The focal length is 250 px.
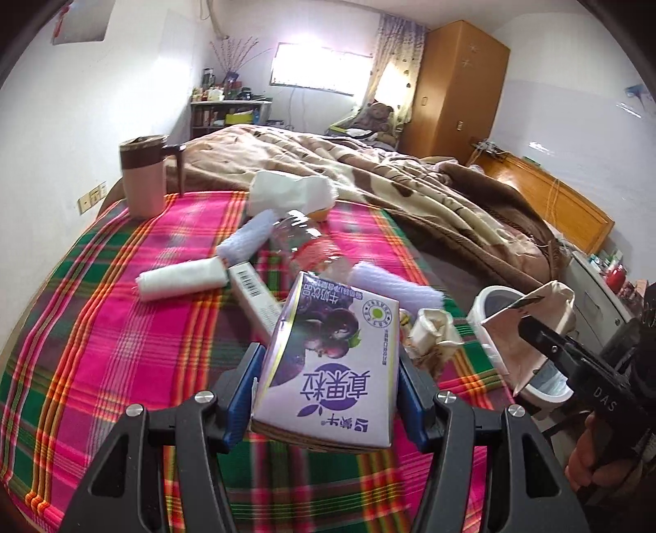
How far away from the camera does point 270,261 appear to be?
0.313 meters

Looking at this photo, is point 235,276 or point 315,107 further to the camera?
point 315,107

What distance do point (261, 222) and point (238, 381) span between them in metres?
0.274

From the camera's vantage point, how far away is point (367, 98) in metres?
2.022

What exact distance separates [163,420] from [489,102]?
261.0 centimetres

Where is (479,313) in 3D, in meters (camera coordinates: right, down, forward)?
(0.218, 0.043, 0.308)

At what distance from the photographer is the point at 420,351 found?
16.7 centimetres

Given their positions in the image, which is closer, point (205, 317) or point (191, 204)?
point (205, 317)

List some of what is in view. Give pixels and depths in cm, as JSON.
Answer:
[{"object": "pink-and-green plaid bedspread", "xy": [123, 328], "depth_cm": 18.9}, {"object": "pink lidded mug", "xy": [143, 176], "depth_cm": 29.4}, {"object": "purple cardboard drink carton", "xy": [328, 365], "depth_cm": 8.8}, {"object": "rolled white towel", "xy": [182, 279], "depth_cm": 23.1}]

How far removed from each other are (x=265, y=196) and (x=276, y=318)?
0.762 feet

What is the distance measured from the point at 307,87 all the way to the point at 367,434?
2867 millimetres

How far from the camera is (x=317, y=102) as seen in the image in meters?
2.155

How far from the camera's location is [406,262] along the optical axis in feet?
1.210

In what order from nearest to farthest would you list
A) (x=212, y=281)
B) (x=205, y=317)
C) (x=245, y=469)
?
(x=245, y=469)
(x=205, y=317)
(x=212, y=281)

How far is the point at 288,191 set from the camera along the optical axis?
1.234ft

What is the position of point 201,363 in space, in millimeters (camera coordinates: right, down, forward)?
(-105, 68, 191)

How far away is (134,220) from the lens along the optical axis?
325 mm

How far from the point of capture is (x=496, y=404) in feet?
0.660
